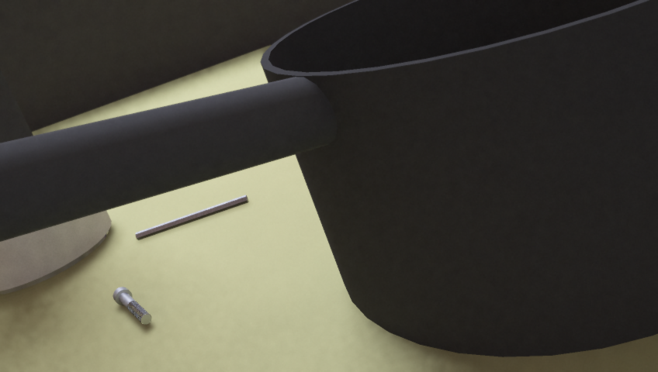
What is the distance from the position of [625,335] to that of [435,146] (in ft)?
0.261

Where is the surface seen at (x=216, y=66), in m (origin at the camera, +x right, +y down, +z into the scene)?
(-0.142, -0.151, 0.850)

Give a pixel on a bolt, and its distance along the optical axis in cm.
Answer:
[131, 304], 29.8 cm

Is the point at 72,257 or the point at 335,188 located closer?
the point at 335,188

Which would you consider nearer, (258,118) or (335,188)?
(258,118)

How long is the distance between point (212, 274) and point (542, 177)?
0.184 metres

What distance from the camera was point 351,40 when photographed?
304 mm

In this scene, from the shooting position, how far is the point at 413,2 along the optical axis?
12.37 inches

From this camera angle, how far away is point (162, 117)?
17.0 centimetres

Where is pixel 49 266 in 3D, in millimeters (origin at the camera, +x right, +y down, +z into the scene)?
(-152, 44, 367)

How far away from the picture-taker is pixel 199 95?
2.334 feet

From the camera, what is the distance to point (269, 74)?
0.717ft

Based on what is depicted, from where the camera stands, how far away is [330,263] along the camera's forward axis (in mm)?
290

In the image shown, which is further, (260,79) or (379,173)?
(260,79)

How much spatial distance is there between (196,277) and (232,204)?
75mm

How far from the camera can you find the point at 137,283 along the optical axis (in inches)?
13.04

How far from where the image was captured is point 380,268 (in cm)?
21.6
